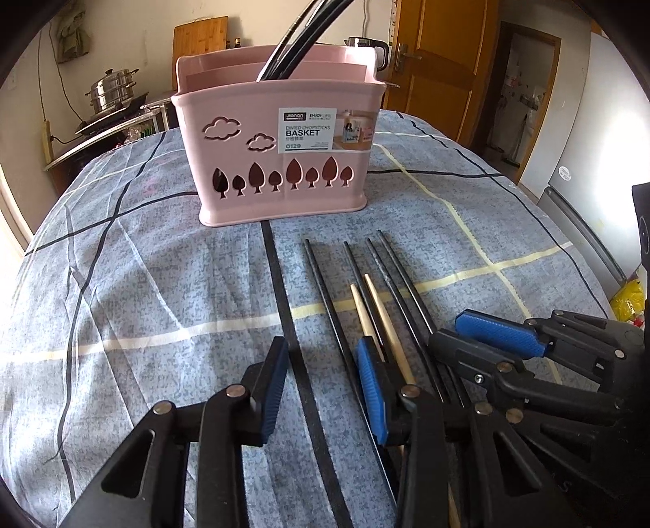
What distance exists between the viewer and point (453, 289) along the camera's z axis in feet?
0.504

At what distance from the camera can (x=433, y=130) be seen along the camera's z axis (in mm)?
419

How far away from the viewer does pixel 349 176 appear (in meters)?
0.185

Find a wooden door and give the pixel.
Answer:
[439, 52]

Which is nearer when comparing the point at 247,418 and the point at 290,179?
the point at 247,418

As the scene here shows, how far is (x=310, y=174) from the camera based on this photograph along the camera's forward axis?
17.6cm

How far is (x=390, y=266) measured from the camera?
0.539ft

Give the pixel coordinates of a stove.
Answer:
[134,105]

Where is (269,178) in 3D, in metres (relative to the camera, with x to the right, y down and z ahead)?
(-0.038, -0.075, 0.173)

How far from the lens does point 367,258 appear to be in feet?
0.552

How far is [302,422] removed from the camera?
0.332 feet

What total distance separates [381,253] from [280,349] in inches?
3.95

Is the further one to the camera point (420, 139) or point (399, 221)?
point (420, 139)

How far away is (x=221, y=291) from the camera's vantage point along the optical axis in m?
0.143

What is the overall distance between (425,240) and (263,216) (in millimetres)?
129

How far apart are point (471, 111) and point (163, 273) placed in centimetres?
192.3

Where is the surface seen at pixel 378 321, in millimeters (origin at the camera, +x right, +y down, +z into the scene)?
(32, 23, 135)

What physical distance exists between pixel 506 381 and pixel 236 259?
166 mm

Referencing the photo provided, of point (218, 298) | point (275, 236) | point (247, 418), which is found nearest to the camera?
point (247, 418)

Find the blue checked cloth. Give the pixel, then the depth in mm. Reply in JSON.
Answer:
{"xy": [142, 284], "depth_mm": 139}
